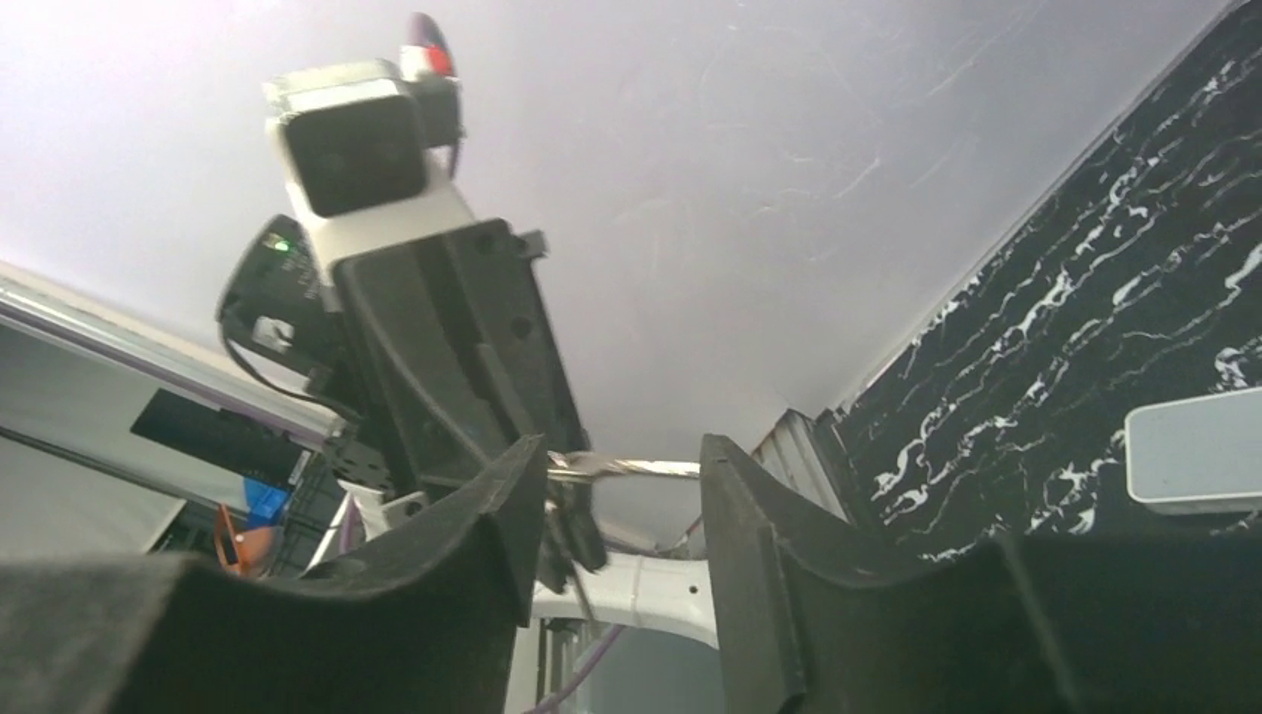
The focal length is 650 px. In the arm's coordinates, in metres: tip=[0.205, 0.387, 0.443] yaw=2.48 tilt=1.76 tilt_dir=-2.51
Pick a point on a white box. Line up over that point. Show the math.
White box: pixel (1198, 446)
Where the gripper would land: below the image
Gap right in the image ≈ 0.081 m
Gap up in the image ≈ 0.192 m
Image right, in the arm's axes = (cos(yaw), sin(yaw)) = (cos(2.48), sin(2.48)) = (-0.789, 0.614)
Image up, in the arm's axes = (-sin(yaw), cos(yaw)) = (-0.614, -0.789)
Move = gap right × image right + gap up × image up = 0.081 × (-0.789, 0.614) + 0.192 × (-0.614, -0.789) = (-0.182, -0.102) m
Target = tip + move = (0.205, 0.387) + (-0.182, -0.102) = (0.023, 0.285) m
Distance to move = √((-0.182)² + (-0.102)²) = 0.209 m
Lined up to begin with (within 0.02 m)? 0.209 ≥ 0.02, so no
